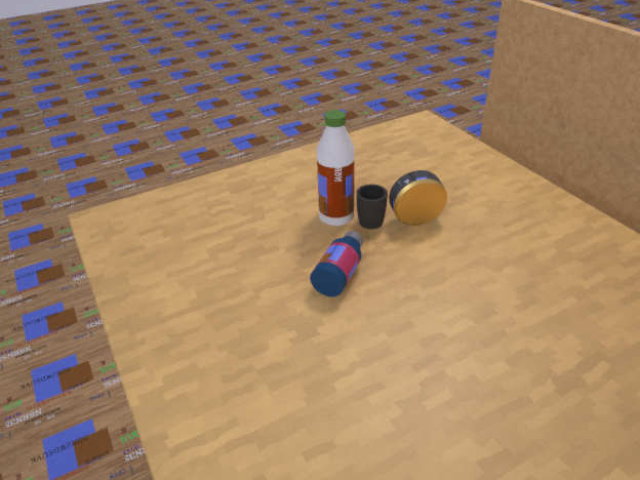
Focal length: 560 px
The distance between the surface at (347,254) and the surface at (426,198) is 17.3 cm.
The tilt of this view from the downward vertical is 52 degrees.
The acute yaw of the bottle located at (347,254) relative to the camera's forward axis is 25 degrees.
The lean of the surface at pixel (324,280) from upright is 0 degrees.
